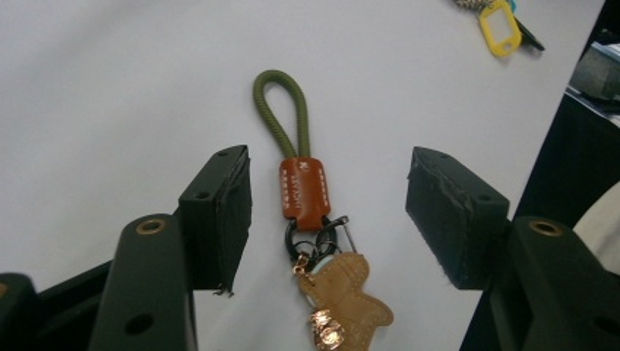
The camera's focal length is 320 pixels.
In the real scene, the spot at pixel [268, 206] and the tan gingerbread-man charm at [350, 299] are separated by 6.4 cm, point to point.
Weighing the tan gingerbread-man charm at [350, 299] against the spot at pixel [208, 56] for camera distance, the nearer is the tan gingerbread-man charm at [350, 299].
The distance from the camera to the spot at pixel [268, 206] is 17.6 cm.
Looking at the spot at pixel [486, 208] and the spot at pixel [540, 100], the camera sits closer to the spot at pixel [486, 208].
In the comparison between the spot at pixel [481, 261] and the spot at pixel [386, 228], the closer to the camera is the spot at pixel [481, 261].
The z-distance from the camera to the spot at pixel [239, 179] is 9.4 cm.
